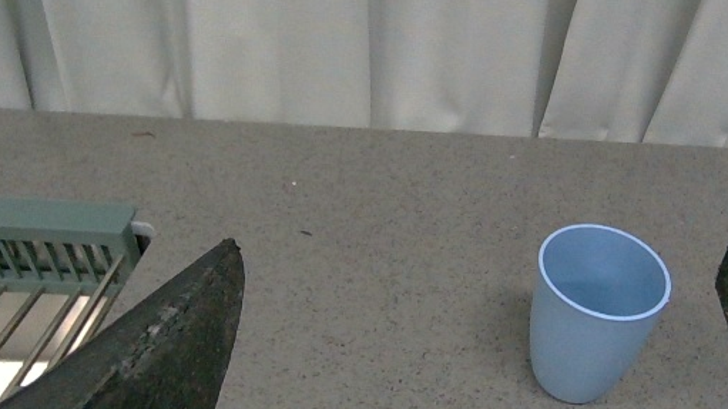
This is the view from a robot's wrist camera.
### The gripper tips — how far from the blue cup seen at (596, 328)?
24.7 centimetres

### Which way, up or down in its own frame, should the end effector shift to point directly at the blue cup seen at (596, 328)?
down

